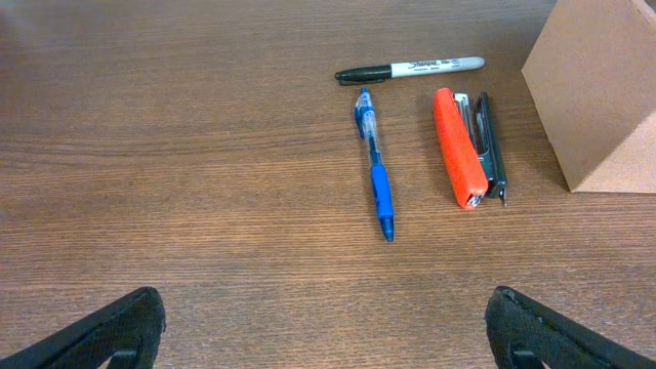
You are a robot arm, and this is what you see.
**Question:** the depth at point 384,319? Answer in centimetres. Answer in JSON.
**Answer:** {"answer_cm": 19}

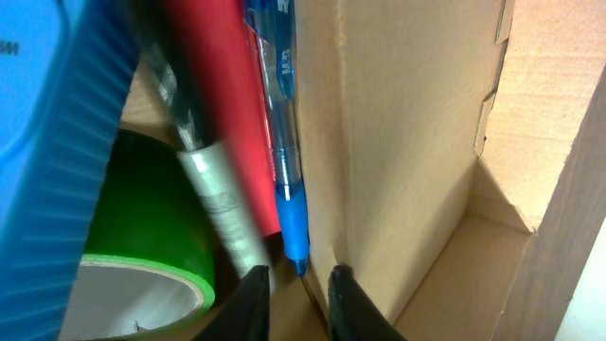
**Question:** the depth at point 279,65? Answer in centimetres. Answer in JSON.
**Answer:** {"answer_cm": 8}

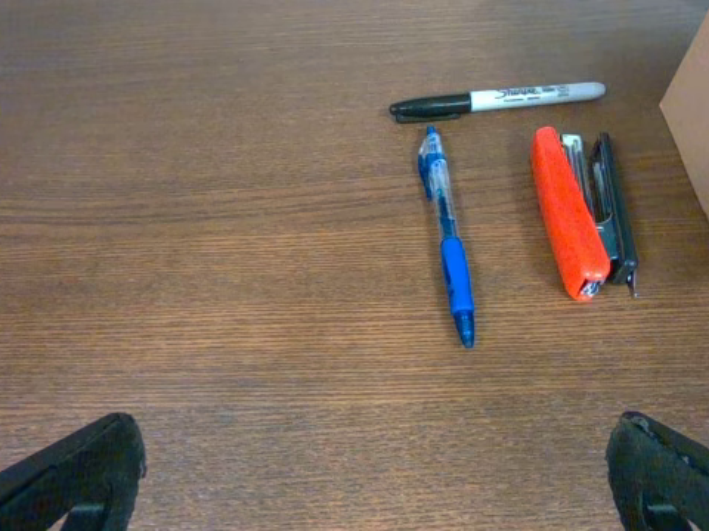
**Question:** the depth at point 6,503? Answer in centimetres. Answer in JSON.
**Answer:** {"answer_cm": 6}

